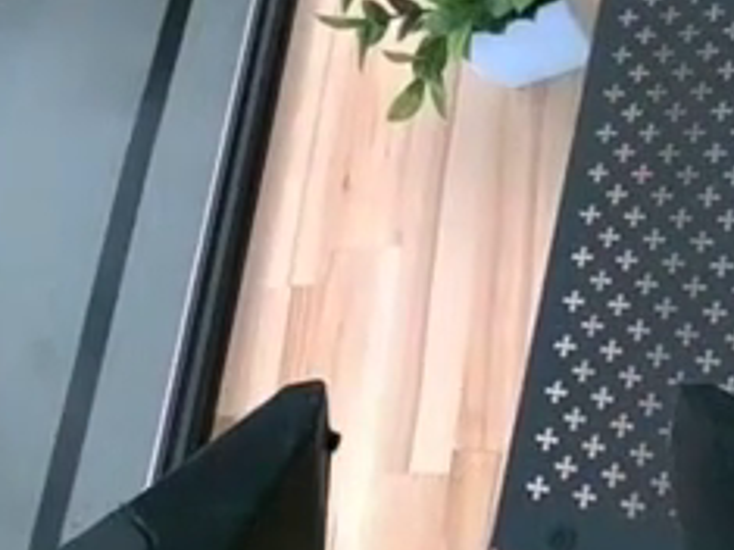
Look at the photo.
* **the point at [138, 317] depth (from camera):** 1859 millimetres
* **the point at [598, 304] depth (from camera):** 334 millimetres
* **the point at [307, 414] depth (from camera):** 97 millimetres
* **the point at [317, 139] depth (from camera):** 615 millimetres
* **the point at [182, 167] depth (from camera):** 1949 millimetres
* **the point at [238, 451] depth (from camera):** 87 millimetres
